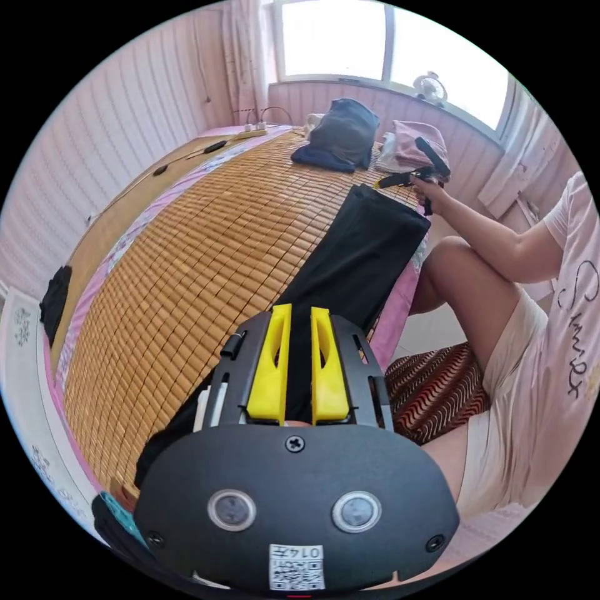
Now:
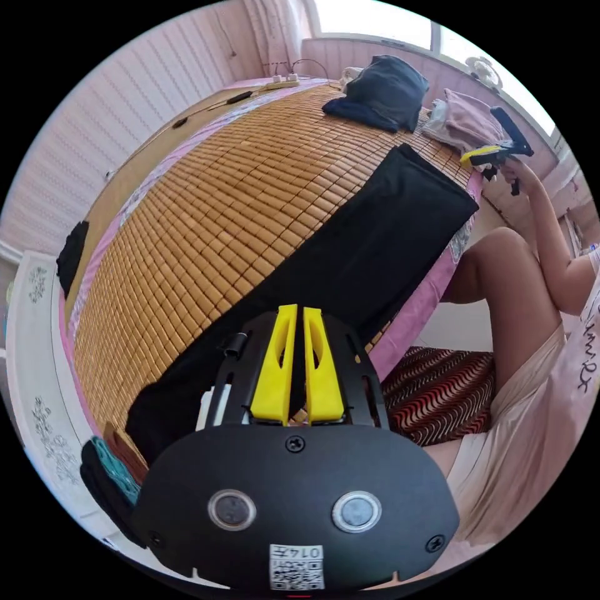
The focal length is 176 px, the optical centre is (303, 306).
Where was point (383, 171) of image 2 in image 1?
[348, 207]
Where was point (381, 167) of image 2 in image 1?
[345, 205]
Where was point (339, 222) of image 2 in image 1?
[318, 258]
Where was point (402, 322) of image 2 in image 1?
[383, 329]
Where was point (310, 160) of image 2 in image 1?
[285, 207]
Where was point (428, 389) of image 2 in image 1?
[422, 388]
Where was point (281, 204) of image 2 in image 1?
[266, 247]
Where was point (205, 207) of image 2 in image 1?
[197, 253]
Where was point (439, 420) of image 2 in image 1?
[440, 409]
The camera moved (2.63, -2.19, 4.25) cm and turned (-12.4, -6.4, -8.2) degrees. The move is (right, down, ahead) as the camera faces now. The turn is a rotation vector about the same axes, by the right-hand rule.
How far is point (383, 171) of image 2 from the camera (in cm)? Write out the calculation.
In image 1: (348, 207)
Lens distortion: too large to triangulate
Estimated depth: about 30.2 cm
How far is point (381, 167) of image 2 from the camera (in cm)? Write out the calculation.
In image 1: (345, 205)
Lens distortion: too large to triangulate
Estimated depth: about 30.5 cm
